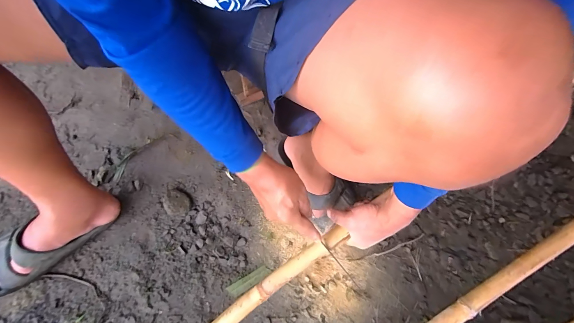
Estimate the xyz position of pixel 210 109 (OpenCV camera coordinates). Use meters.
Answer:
(-0.091, -0.062, 0.320)

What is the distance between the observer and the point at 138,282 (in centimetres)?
56.8

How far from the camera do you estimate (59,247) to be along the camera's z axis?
532 mm

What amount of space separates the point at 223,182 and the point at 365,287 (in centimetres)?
39.5

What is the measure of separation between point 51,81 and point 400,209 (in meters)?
0.871

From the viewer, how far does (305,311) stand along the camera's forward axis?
0.568 meters

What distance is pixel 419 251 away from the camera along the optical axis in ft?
1.982

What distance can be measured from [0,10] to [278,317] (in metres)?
0.634

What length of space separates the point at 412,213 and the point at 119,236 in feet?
1.961

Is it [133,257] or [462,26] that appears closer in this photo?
[462,26]

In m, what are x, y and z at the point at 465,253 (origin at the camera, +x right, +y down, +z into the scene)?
(0.403, 0.207, 0.605)

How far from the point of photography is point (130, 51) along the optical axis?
0.262 m

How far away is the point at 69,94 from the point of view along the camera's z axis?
67.9cm

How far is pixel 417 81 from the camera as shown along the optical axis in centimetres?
15.0

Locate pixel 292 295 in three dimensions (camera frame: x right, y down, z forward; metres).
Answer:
(0.012, 0.289, 0.578)

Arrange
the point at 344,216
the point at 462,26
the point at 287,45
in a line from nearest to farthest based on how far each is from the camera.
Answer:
the point at 462,26
the point at 287,45
the point at 344,216

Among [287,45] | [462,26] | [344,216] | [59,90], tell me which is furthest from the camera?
[59,90]

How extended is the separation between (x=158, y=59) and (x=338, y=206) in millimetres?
438

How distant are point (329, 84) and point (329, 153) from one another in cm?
8.2

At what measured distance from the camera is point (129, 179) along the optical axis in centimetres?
62.9

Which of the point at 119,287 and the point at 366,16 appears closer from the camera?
the point at 366,16

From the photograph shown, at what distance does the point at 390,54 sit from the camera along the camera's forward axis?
16.6cm

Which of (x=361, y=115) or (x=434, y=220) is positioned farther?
(x=434, y=220)
